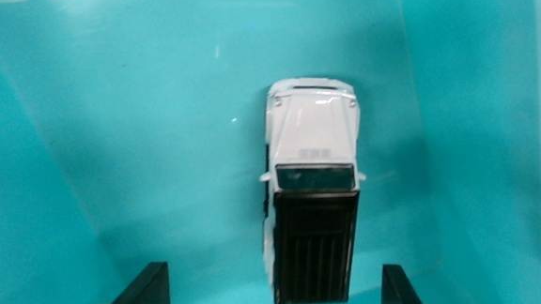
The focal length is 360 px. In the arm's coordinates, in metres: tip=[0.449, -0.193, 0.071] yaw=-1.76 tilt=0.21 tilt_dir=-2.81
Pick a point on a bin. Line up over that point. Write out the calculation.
Bin: at (151, 30)
Where the gripper would land: (276, 245)
Error right in the image ≈ -0.062 m
Error up in the image ≈ 0.106 m
Image right, in the arm's axes = (cos(yaw), sin(yaw)) = (cos(-1.76), sin(-1.76)) = (-0.188, -0.982)
Image up, in the arm's axes = (-sin(yaw), cos(yaw)) = (0.982, -0.188)
Move = error right * image right + error up * image up = -0.062 * (-0.188, -0.982) + 0.106 * (0.982, -0.188) = (0.116, 0.041) m
New position = tip + move = (0.449, -0.193) + (0.116, 0.041) = (0.565, -0.152) m
Distance to move = sqrt(0.116^2 + 0.041^2) = 0.123 m
Lined up before moving (within 0.02 m)? 0.123 >= 0.02, so no
